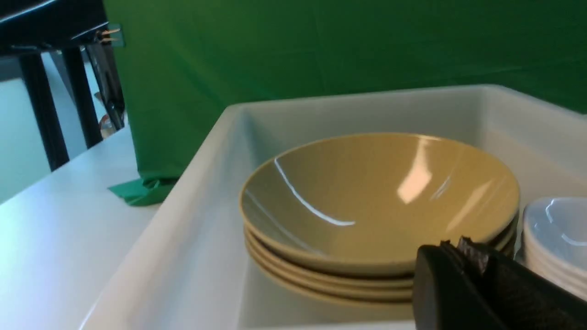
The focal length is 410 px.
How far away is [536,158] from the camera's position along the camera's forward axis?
0.489 meters

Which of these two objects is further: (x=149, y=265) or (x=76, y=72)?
(x=76, y=72)

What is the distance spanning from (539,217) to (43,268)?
0.535m

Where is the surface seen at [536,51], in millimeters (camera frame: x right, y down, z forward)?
(359, -178, 620)

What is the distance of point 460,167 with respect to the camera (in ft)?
1.280

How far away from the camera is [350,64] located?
0.647 meters

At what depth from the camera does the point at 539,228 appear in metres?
0.283

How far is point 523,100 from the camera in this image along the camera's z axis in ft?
1.731

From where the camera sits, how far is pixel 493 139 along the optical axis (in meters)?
0.585

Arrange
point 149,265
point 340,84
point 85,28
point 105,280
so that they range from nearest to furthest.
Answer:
point 149,265, point 105,280, point 340,84, point 85,28

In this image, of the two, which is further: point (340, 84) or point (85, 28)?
point (85, 28)

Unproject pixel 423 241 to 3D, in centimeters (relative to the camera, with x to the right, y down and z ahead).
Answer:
(11.4, 6.3, 36.8)

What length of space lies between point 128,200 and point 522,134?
0.598m

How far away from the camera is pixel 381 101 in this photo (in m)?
0.619

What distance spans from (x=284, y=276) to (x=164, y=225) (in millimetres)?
88

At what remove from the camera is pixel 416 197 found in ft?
1.329

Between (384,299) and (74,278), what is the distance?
0.390 m

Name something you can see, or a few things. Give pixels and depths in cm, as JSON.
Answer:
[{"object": "bowl", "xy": [381, 201], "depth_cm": 41.7}]
